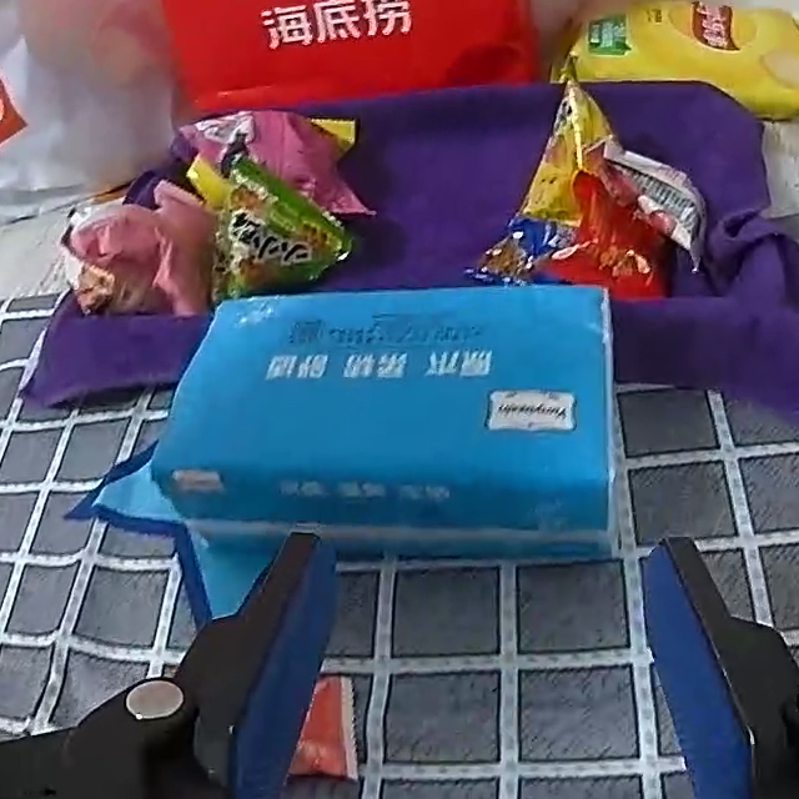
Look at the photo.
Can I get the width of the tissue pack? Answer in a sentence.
The breadth of the tissue pack is about 9.1 centimeters.
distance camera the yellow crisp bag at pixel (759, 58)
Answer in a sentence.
The distance from the camera to the yellow crisp bag at pixel (759, 58) comes out to 44.5 centimeters.
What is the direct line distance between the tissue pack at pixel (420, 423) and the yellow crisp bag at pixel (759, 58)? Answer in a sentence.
distance from the tissue pack at pixel (420, 423) to the yellow crisp bag at pixel (759, 58) is roughly 35.4 centimeters
